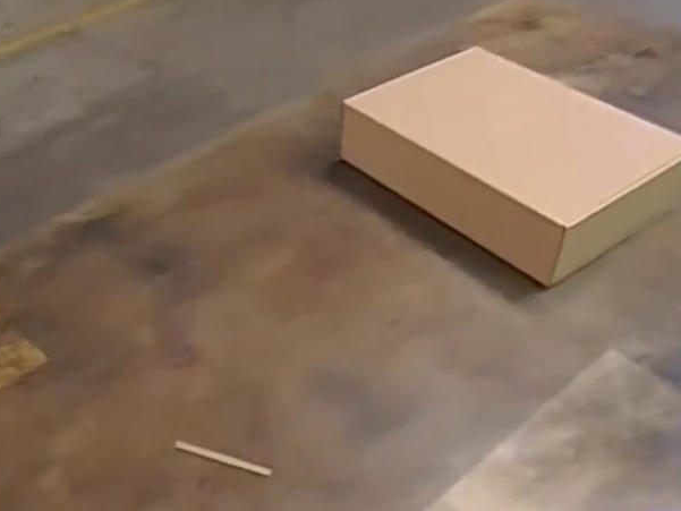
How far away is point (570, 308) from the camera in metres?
0.897

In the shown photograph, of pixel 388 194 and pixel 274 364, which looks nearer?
pixel 274 364

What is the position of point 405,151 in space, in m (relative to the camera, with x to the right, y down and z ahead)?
(0.076, -0.124, 1.022)

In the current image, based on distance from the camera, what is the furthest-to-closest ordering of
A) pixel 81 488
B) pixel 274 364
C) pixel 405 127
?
pixel 405 127, pixel 274 364, pixel 81 488

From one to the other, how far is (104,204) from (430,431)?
1.559 ft

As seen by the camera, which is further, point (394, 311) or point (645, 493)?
point (394, 311)

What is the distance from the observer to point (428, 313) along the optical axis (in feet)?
2.854

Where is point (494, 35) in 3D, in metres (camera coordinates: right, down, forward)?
(0.250, -0.358, 1.416)

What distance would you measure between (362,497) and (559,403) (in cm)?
22.4

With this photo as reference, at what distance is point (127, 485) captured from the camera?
2.252 ft

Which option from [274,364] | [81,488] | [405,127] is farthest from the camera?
[405,127]

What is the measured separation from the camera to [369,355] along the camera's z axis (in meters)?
0.806

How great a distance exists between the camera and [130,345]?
2.689ft

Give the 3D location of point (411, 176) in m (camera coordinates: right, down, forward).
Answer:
(0.085, -0.094, 1.025)

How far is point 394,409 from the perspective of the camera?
758 mm

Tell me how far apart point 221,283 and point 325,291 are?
0.377ft

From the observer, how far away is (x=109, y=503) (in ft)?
2.201

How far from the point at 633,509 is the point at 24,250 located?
69.4 cm

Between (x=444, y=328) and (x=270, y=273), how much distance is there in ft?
0.651

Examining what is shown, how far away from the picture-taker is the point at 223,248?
2.980ft

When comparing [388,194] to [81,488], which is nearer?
[81,488]

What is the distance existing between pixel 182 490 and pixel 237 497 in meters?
0.049

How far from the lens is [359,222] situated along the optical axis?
0.972 m
